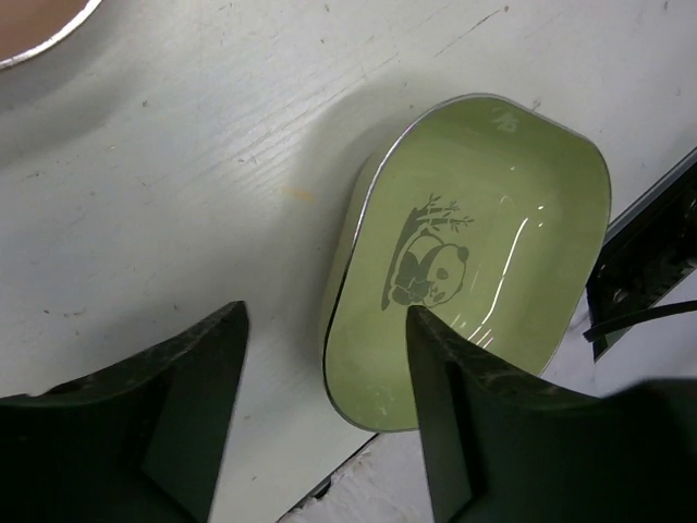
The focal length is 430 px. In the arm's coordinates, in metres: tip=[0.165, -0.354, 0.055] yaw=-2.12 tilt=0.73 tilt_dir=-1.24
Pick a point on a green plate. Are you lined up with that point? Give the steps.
Green plate: at (477, 217)
Where the gripper would land if lowered straight down: (286, 280)
Error right in the image ≈ 0.102 m
Error up in the image ≈ 0.018 m
Image right, in the arm's axes = (cos(yaw), sin(yaw)) = (cos(-2.12), sin(-2.12)) = (-0.522, -0.853)
Image up, in the arm's axes = (-sin(yaw), cos(yaw)) = (0.853, -0.522)
Move = error right × image right + error up × image up = 0.102 × (-0.522, -0.853) + 0.018 × (0.853, -0.522) = (-0.038, -0.096) m
New position = tip + move = (0.165, -0.354) + (-0.038, -0.096) = (0.127, -0.450) m
Length of the move = √((-0.038)² + (-0.096)²) = 0.103 m
Lined up (within 0.02 m)? 0.103 ≥ 0.02, so no
